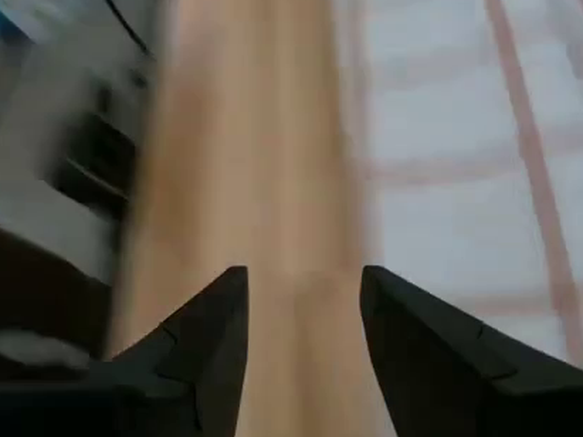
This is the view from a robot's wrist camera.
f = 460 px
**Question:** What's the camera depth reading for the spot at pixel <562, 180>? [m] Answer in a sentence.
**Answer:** The z-distance from the camera to the spot at pixel <562, 180> is 0.185 meters.

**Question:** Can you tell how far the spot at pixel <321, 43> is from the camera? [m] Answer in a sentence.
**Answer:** In this image, the depth of the spot at pixel <321, 43> is roughly 0.283 meters.

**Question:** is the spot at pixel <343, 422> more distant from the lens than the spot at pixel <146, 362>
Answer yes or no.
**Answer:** Yes.

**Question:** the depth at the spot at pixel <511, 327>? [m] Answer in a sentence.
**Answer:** The range from the camera to the spot at pixel <511, 327> is 0.171 meters.

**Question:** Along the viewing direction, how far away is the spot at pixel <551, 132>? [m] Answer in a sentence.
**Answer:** The estimated depth of the spot at pixel <551, 132> from the camera is 0.195 meters.

